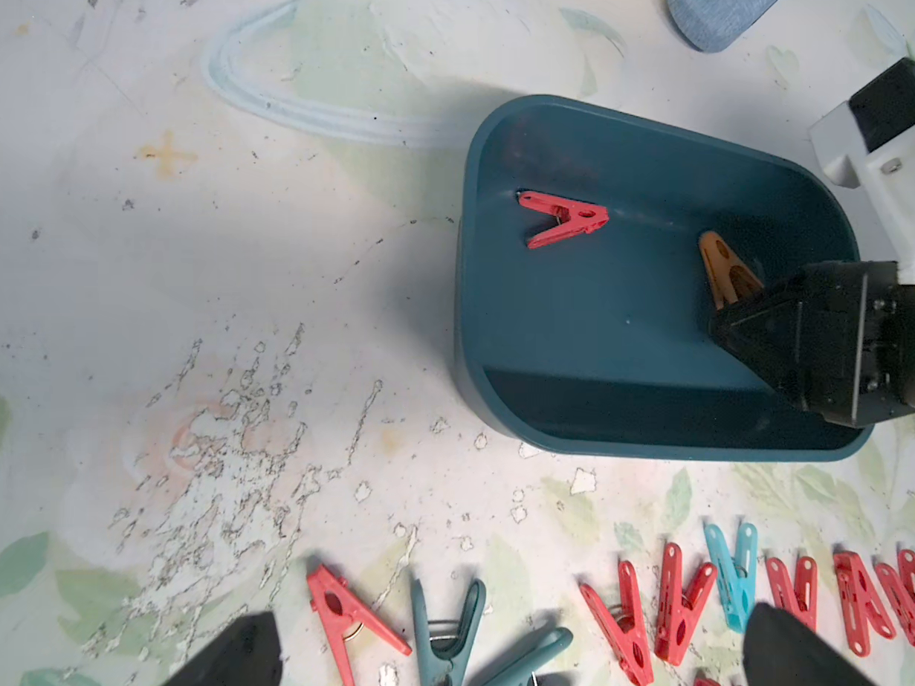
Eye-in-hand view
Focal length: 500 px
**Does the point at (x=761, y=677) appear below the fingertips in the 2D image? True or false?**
True.

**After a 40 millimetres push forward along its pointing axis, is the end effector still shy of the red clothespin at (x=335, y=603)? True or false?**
True.

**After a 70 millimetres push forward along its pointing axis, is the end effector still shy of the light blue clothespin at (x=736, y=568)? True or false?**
True.

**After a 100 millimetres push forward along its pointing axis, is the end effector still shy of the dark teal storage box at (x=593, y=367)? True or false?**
True.

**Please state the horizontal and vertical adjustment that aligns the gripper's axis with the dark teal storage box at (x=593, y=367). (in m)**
0.048 to the right and 0.062 down

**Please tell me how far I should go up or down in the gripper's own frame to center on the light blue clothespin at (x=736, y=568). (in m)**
0.162 down

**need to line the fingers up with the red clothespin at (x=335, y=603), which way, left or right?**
left

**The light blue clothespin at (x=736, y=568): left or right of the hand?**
right

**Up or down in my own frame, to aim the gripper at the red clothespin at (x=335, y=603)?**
down

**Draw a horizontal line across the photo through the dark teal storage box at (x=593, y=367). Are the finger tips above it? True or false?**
False.

